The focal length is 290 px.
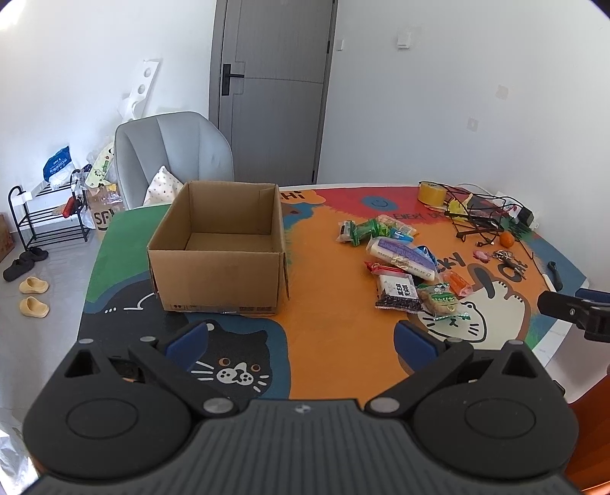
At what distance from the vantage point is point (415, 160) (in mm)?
1253

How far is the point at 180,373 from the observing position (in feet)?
0.233

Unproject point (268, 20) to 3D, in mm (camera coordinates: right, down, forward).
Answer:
(-223, -1612, 1445)

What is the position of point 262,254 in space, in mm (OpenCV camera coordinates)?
(-40, -1, 290)

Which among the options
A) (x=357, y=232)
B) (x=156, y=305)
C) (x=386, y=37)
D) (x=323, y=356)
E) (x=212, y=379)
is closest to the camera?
(x=212, y=379)

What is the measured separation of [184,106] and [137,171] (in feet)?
3.744

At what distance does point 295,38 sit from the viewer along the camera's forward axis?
158.8 cm

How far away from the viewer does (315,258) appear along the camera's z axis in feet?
1.535

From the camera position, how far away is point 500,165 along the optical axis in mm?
827

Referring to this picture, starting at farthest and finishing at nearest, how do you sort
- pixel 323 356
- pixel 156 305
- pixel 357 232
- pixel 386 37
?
pixel 386 37 → pixel 357 232 → pixel 156 305 → pixel 323 356

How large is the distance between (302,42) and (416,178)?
1.330m

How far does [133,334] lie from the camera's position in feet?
0.971

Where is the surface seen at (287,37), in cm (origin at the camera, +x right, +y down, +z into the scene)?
(-10.0, -153.4, 157.0)

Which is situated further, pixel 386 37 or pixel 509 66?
pixel 386 37

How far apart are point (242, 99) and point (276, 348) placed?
189.5 centimetres

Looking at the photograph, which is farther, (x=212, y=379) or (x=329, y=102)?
(x=329, y=102)

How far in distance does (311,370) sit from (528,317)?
1.337ft

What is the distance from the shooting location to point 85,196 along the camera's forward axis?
1383 mm

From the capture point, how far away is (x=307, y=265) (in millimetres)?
449

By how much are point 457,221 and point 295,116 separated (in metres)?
1.662

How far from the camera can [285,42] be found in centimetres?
158.6

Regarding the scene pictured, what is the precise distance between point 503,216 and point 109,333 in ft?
3.479

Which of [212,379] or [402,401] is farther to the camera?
[212,379]
